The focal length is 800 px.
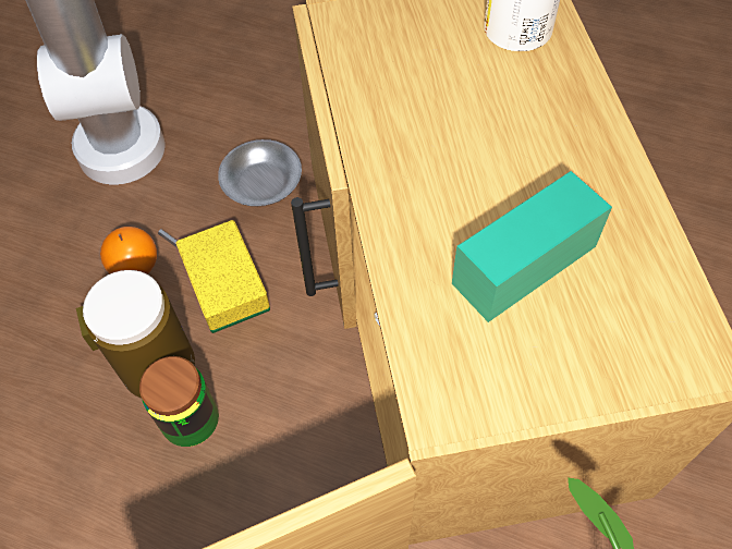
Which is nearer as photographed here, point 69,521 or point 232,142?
point 69,521

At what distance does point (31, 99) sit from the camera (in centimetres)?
109.2

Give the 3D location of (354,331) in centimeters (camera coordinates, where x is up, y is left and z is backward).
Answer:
(-6.4, 1.3, -89.7)

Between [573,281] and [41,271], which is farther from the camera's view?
[41,271]

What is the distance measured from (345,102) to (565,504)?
42.5 centimetres

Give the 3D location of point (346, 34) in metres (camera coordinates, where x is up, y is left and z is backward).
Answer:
(0.233, 0.019, -0.772)

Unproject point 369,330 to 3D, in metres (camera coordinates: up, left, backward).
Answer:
(-0.062, -0.004, -0.889)

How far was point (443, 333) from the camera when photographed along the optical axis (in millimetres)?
604

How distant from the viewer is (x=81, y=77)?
884 millimetres

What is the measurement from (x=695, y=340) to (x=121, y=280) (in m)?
0.510

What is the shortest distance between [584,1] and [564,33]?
0.451 meters

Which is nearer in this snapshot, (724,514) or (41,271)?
(724,514)

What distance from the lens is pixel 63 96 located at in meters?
0.889

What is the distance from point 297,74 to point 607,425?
0.711m

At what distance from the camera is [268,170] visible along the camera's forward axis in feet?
3.323

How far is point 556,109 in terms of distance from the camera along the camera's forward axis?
71.7 cm

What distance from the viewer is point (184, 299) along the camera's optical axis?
0.923 m

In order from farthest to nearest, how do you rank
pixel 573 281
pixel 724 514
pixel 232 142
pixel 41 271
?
1. pixel 232 142
2. pixel 41 271
3. pixel 724 514
4. pixel 573 281

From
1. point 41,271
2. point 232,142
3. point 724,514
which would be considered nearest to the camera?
point 724,514

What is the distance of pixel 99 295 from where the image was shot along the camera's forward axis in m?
0.756

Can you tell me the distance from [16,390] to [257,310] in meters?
0.278

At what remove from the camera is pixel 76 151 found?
996 millimetres

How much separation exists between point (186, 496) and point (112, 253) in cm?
28.4
